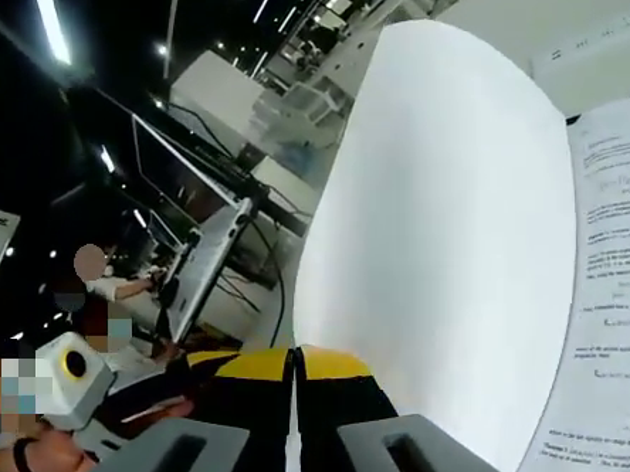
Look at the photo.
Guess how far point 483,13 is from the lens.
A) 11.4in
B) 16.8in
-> B
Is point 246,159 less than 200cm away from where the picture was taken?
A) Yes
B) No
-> B
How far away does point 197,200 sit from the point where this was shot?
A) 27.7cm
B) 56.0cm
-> B
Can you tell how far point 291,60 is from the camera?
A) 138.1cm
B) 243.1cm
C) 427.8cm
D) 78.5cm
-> C
